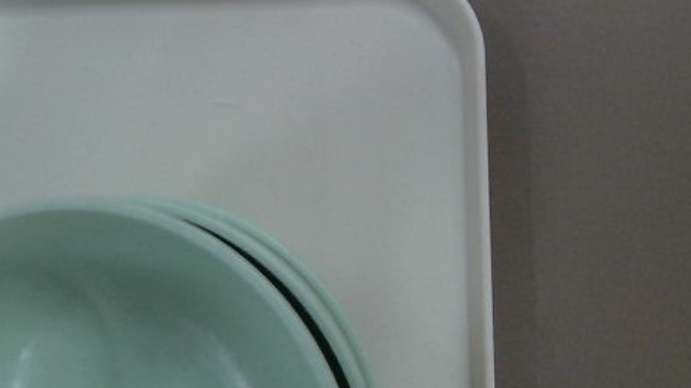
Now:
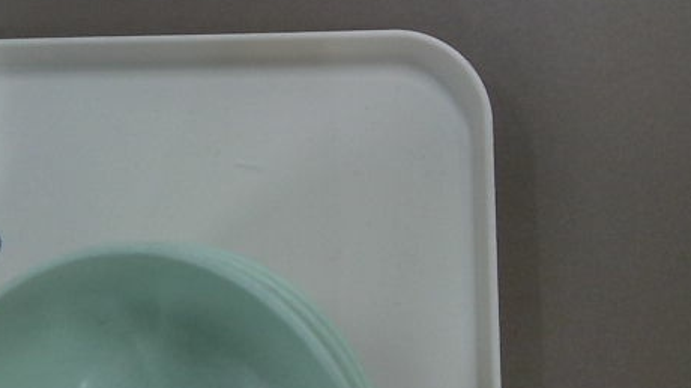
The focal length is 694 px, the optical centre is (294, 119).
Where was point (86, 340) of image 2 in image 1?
[58, 288]
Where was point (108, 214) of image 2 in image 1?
[80, 158]
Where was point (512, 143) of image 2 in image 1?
[505, 77]
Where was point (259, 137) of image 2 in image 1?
[238, 74]
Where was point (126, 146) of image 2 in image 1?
[97, 86]
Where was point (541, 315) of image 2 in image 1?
[534, 253]
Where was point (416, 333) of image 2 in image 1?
[405, 274]
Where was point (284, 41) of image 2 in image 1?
out of view
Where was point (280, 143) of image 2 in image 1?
[260, 80]
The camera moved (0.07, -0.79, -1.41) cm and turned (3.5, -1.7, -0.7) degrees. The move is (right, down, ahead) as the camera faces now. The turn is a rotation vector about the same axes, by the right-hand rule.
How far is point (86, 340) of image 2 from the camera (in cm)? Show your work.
In image 1: (58, 288)
Lens distortion: small
Without the rotation = (58, 288) rotated by (-3.5, 1.7, 0.7) degrees = (75, 329)
Shift in x = 75 - 86 = -11 px
Pixels from centre = 75 - 294 = -219 px
Depth = (focal length × move right - pixels from centre × move ahead) / shift = (694 × 0.07 - (-219) × (-1.41)) / (-11) = (48.58 - 308.79) / (-11) = -260.21 / (-11) = 23.7 cm
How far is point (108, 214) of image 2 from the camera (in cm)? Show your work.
In image 1: (80, 158)
Lens distortion: small
Without the rotation = (80, 158) rotated by (-3.5, 1.7, 0.7) degrees = (101, 198)
Shift in y = 198 - 214 = -16 px
Pixels from centre = 198 - 119 = 79 px
Depth = (focal length × move down - pixels from centre × move ahead) / shift = (694 × (-0.79) - 79 × (-1.41)) / (-16) = (-548.26 - (-111.39)) / (-16) = -436.87 / (-16) = 27.3 cm
